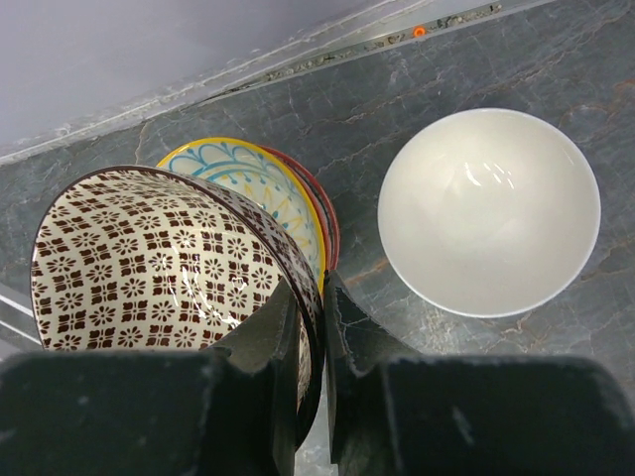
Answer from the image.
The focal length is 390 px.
**Question:** What's the length of the vector from the brown-patterned bowl at (149,258) to the stacked bowl at (260,183)?
**Answer:** 0.062 m

**Question:** What's the length of the vector from the back wall at (119,50) to the plain white bowl at (489,210)?
**Answer:** 0.251 m

**Question:** What's the length of the vector from point (382,339) to point (417,64)?
**Answer:** 0.251 m

